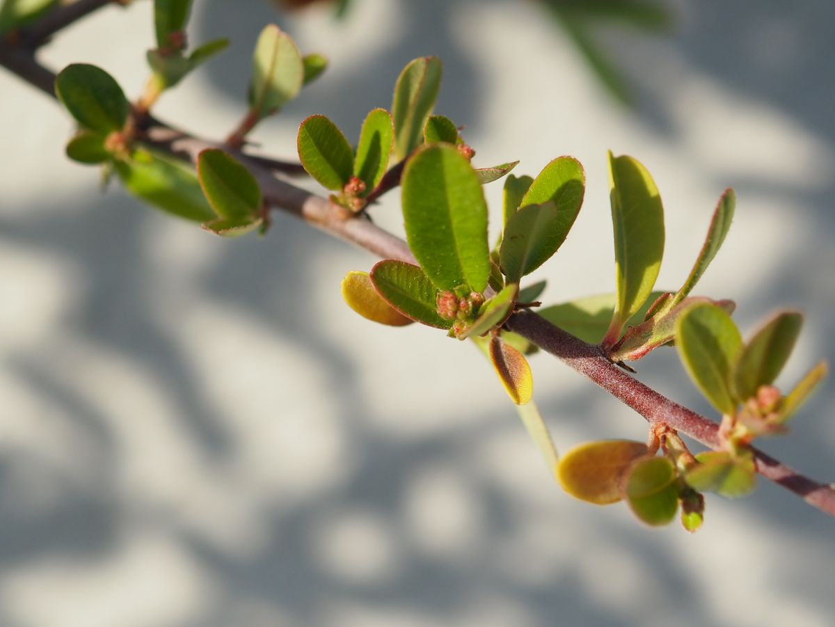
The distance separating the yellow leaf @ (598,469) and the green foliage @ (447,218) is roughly 3.2 cm.
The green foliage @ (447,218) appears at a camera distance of 12.7 cm.
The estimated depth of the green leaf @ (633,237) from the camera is 13.8 cm.
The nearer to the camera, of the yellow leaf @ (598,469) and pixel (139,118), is the yellow leaf @ (598,469).
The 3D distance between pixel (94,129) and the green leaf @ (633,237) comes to 8.1 cm.
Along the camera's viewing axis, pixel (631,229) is 13.8 cm out.
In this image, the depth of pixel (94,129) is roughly 16.7 cm.
